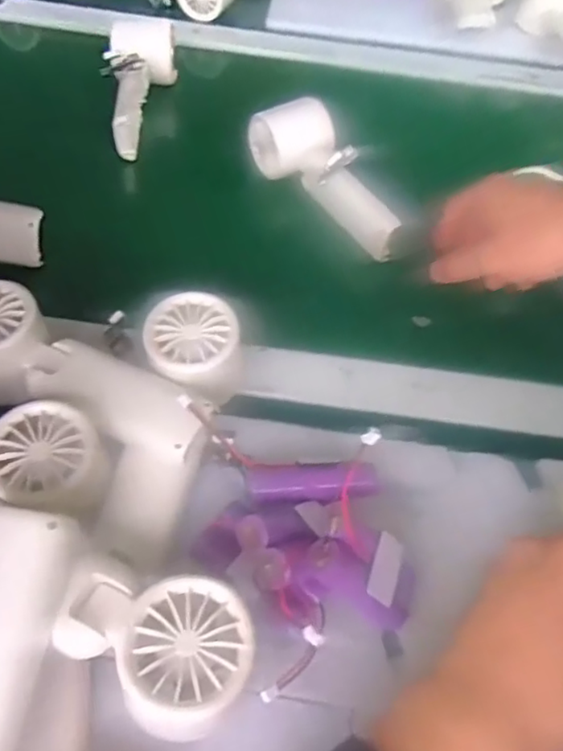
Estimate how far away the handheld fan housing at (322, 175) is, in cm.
48.4
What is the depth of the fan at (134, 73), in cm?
54.1
